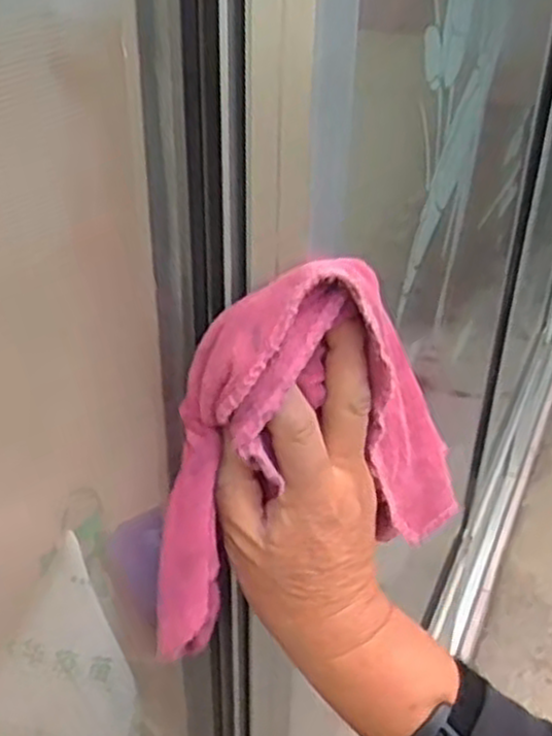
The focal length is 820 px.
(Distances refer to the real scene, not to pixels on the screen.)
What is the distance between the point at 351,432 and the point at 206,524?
0.077 m

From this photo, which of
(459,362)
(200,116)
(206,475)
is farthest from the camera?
(459,362)

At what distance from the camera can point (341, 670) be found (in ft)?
1.238

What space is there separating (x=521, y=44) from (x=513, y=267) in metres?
0.277

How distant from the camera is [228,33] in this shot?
0.309m

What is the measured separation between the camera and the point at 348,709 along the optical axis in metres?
0.384

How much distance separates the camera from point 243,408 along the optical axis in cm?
33.8

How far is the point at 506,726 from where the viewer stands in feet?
1.256

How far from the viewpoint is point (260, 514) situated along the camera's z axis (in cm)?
37.7

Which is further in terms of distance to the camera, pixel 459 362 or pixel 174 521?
pixel 459 362

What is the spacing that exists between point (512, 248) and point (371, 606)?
2.640 feet

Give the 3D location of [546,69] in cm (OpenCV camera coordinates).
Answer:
(31.2, -34.2, 97.0)

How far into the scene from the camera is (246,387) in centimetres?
32.5

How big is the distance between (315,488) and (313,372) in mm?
50

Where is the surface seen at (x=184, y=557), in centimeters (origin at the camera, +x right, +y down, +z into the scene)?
(-4.1, 8.4, 36.4)

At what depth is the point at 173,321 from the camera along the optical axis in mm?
367

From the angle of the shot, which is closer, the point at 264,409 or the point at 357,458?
the point at 264,409

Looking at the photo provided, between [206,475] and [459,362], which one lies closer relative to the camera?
[206,475]

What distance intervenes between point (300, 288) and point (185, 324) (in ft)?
0.240

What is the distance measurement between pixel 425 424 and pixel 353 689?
0.436ft

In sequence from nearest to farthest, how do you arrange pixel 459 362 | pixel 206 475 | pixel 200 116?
1. pixel 200 116
2. pixel 206 475
3. pixel 459 362

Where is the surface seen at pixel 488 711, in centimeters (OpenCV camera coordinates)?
(10.3, 16.6, 38.7)

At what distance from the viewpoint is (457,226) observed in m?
0.675
